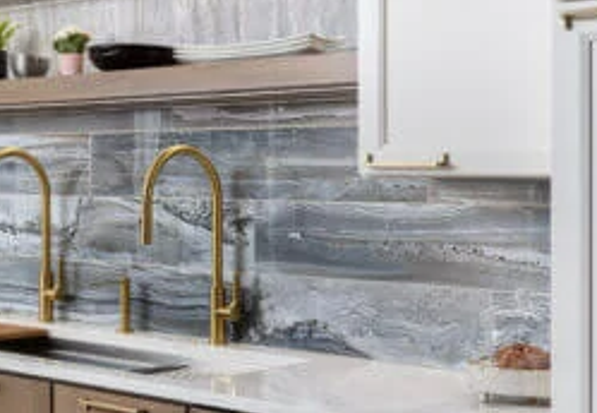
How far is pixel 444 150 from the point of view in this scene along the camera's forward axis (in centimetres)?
273

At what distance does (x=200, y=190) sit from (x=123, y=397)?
90cm

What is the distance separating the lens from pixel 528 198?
3004 millimetres

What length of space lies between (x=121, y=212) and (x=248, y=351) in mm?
728

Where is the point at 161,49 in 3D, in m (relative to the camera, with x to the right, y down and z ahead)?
(-0.36, -0.41, 3.36)

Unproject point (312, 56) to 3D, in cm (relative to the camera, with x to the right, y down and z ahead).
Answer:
(3, -35, 298)

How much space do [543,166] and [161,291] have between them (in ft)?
4.93

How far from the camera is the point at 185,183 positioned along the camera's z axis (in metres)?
3.69

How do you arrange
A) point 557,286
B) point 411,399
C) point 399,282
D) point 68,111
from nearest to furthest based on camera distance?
point 557,286
point 411,399
point 399,282
point 68,111

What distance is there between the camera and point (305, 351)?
3401 millimetres

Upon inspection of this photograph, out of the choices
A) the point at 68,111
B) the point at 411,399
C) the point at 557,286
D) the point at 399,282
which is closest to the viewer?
the point at 557,286

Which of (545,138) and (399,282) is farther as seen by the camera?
(399,282)

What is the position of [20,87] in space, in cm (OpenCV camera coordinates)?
(-80, -34, 364)

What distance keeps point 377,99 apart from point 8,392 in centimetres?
118

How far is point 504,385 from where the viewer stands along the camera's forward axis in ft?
8.58

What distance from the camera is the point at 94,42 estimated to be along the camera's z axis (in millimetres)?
3893

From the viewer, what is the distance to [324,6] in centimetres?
333

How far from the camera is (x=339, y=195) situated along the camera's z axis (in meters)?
3.34

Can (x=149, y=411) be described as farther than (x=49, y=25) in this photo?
No

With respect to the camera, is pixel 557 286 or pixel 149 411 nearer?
pixel 557 286

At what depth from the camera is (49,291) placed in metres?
3.91

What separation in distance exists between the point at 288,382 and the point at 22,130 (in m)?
1.67

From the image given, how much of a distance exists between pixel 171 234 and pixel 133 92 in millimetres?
542
